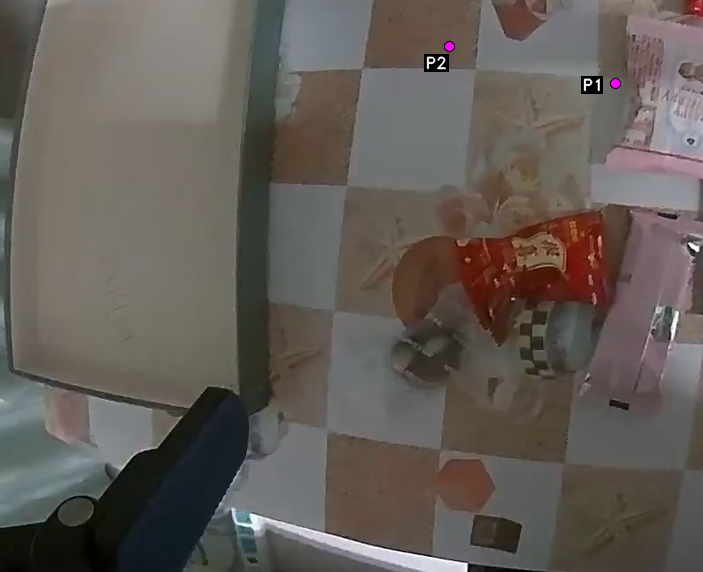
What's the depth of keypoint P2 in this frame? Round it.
29 cm

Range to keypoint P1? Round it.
26 cm

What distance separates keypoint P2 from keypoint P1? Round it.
10 cm

